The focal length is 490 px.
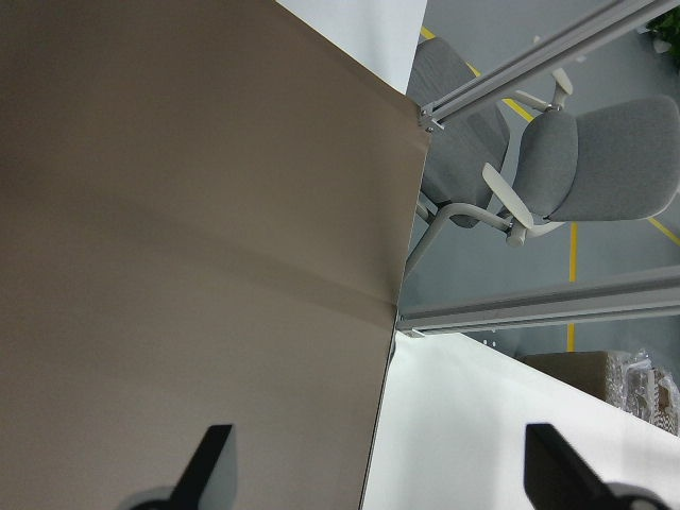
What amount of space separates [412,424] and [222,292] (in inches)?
11.64

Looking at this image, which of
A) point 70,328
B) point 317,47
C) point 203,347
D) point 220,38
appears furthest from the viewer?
point 317,47

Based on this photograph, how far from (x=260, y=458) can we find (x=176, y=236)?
22.8 cm

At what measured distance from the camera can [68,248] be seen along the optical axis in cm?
42.7

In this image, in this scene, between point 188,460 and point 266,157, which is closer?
point 188,460

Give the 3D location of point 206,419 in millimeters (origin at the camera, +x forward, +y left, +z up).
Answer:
(451, 124, -152)

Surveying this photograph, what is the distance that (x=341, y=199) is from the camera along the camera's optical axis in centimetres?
59.9

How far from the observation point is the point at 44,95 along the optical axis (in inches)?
17.32

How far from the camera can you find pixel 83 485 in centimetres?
38.3

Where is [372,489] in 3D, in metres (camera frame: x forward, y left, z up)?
(0.544, -0.034, -0.261)

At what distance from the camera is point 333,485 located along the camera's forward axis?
1.663 feet

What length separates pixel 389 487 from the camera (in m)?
0.56

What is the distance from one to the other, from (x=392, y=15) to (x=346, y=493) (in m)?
0.69

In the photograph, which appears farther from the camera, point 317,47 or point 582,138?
point 582,138

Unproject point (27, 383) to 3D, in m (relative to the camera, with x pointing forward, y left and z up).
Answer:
(0.383, 0.245, -0.101)

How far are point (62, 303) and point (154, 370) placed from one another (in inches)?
3.78

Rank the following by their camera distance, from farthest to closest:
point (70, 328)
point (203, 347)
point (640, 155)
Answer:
point (640, 155), point (203, 347), point (70, 328)

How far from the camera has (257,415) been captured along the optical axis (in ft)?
1.57

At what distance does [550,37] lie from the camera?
55.3cm

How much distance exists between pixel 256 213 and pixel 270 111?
125 mm

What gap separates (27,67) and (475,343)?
0.64 metres

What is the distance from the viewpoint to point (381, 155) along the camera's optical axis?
64.9 centimetres

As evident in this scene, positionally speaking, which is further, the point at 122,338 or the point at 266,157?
the point at 266,157
